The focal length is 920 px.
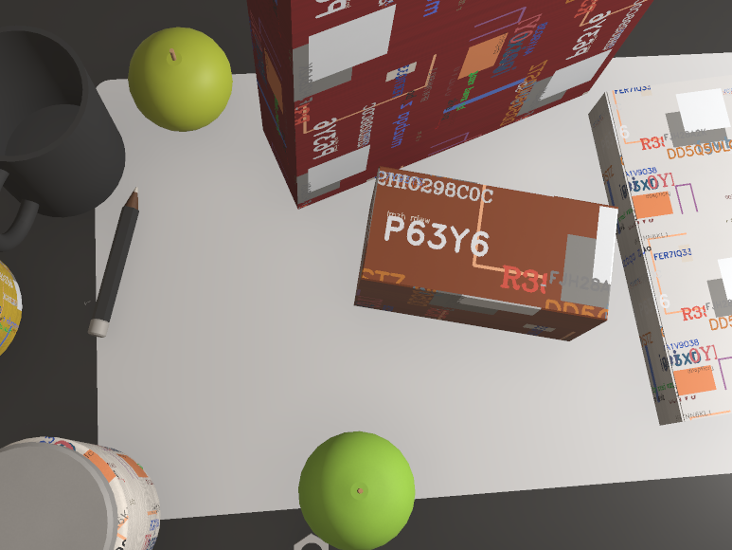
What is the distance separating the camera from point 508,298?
48.7 centimetres

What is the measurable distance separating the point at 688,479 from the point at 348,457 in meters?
0.212

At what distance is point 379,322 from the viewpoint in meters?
0.556

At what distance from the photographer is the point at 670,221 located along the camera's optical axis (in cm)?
54.4

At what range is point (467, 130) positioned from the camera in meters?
0.561

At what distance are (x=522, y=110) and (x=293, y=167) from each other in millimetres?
157

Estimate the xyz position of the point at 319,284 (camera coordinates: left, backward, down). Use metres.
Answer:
(0.028, -0.559, 0.006)

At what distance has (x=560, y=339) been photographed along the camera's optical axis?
55.9 cm

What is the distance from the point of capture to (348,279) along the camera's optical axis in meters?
0.561

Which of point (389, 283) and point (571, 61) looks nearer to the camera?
point (389, 283)

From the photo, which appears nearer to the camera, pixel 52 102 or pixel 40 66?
pixel 40 66

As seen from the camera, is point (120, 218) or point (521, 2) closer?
point (521, 2)

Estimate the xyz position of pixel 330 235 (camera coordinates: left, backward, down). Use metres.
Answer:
(0.022, -0.566, -0.024)

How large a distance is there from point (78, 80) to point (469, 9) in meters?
0.244

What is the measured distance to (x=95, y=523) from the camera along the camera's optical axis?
405 millimetres

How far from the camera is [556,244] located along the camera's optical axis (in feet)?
1.626

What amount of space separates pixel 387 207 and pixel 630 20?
0.165 m
